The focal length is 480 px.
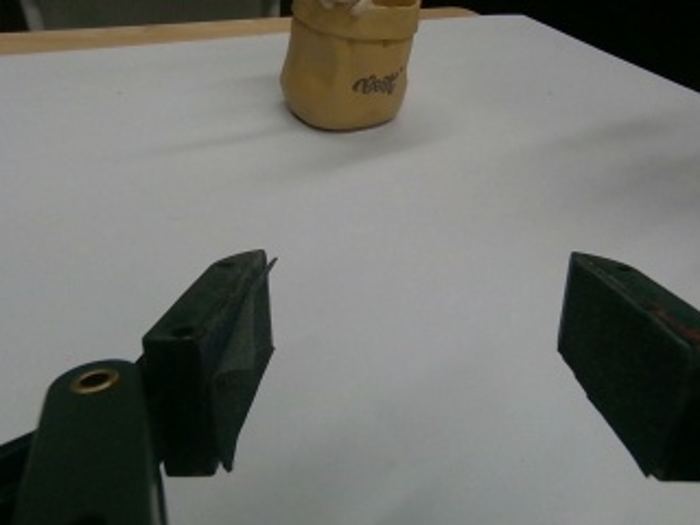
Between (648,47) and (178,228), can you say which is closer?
(178,228)

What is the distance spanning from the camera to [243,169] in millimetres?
272

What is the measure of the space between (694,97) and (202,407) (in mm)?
598

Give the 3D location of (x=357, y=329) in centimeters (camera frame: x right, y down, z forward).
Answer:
(0.3, 2.8, 19.8)

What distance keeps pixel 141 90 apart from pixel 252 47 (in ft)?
0.409

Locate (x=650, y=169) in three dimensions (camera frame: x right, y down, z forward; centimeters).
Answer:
(22.7, -7.0, 34.6)

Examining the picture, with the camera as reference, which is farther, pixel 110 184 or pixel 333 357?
pixel 110 184

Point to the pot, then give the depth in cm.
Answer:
[348, 66], 28.5 cm

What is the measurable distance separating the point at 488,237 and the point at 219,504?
7.23 inches

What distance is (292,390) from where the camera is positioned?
17.3cm

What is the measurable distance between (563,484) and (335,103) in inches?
9.40

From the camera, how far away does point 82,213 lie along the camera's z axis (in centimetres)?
22.7

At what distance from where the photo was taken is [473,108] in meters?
0.381

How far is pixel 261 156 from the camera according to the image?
285 millimetres

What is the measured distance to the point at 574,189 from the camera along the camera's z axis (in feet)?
1.013

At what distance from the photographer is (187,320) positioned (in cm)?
7.3

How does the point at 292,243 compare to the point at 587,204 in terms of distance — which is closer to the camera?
the point at 292,243

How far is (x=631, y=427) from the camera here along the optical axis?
7.7 centimetres
